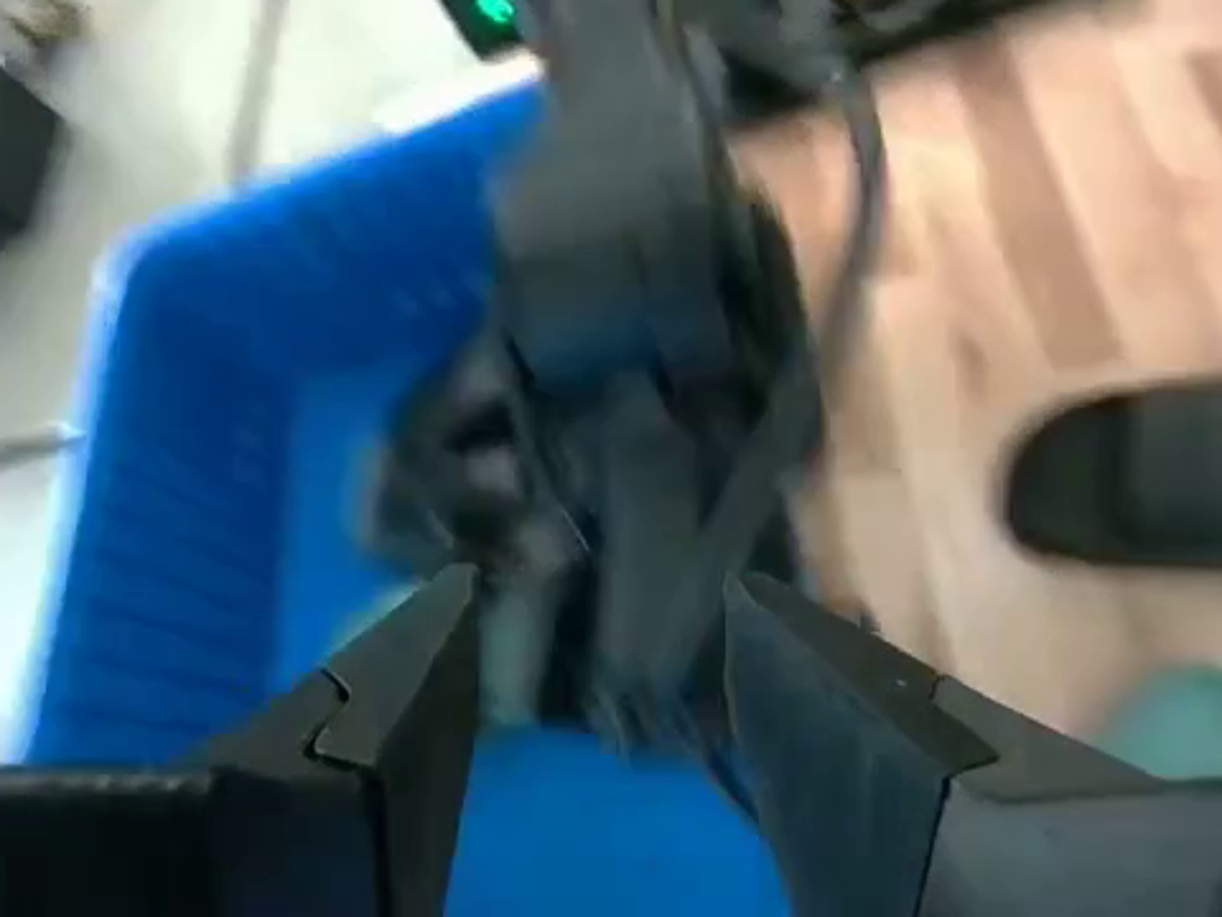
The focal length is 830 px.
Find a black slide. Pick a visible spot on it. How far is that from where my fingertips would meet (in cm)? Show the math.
Where the fingertips would meet: pixel (617, 610), depth: about 11.0 cm
Black slide: pixel (1182, 472), depth: about 43.6 cm
Ahead = object depth - fingertip depth = 43.6 - 11.0 = 32.6 cm
Right of the fingertips: about 33.3 cm
Down from the fingertips: about -1.6 cm
Total distance = sqrt(ahead^2 + right^2 + down^2) = sqrt(32.6^2 + 33.3^2 + (-1.6)^2) = 46.6 cm
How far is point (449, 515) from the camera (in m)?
0.578
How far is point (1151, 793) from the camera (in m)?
0.042
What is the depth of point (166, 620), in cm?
57.0
